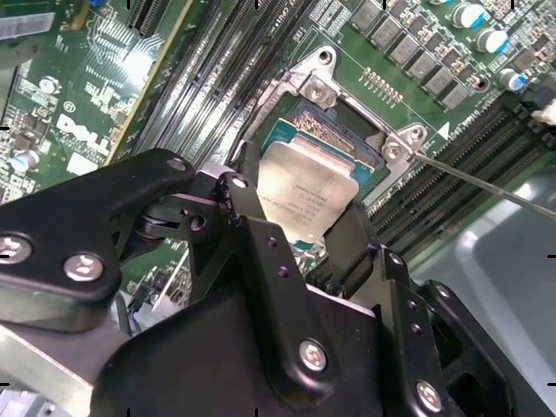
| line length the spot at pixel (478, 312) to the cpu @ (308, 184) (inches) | 4.0 |
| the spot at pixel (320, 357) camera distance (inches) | 2.4 |
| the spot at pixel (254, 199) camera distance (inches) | 4.2 |
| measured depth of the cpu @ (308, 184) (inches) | 5.6 |
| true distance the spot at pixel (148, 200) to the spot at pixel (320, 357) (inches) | 2.2 |
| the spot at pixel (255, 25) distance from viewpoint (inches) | 5.5 |
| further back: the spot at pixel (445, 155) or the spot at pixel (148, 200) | spot at pixel (445, 155) |
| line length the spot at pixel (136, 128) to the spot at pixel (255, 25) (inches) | 2.6 |
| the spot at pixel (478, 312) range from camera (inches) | 6.3 |
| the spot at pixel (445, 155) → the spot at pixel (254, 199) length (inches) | 4.3 |
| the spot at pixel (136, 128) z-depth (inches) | 5.8 |
